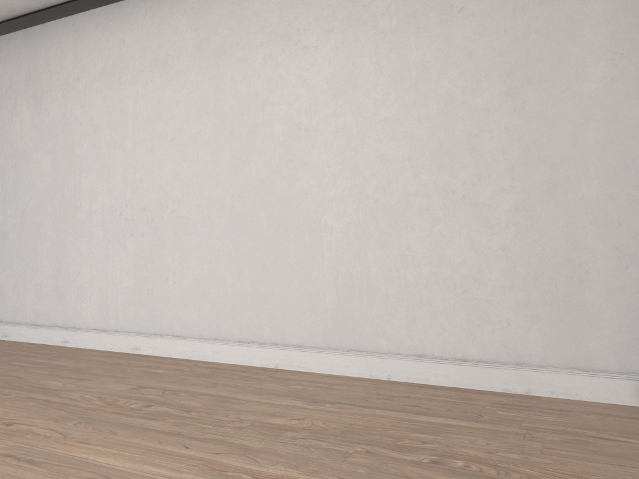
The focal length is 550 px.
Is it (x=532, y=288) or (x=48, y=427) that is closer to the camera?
(x=48, y=427)

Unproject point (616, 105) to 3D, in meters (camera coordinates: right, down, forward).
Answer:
(1.33, -0.62, 2.48)

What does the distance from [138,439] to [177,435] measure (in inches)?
5.5

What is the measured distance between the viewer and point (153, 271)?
3.73 m

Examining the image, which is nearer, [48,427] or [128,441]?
[128,441]

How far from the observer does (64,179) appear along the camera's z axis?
412cm

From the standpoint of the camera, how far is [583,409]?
238 cm

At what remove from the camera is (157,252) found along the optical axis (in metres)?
3.71

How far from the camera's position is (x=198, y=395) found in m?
2.66

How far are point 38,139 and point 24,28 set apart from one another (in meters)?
0.89

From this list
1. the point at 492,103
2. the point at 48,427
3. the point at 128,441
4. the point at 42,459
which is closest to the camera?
the point at 42,459

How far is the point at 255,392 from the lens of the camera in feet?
8.89

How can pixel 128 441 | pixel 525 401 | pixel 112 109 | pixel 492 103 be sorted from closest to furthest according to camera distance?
pixel 128 441
pixel 525 401
pixel 492 103
pixel 112 109

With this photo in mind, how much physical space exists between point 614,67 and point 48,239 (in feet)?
12.7

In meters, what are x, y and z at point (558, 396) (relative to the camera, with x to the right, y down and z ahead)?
(1.11, 0.71, 2.57)

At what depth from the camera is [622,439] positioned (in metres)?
2.01

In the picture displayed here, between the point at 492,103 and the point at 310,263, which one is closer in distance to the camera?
the point at 492,103

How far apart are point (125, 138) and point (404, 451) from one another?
9.59 feet

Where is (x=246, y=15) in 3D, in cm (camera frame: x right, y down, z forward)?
(-45, -140, 339)

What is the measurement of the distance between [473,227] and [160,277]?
2083mm

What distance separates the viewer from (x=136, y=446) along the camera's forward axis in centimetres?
198

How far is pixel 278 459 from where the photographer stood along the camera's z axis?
6.05ft

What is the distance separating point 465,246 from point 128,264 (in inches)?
91.1
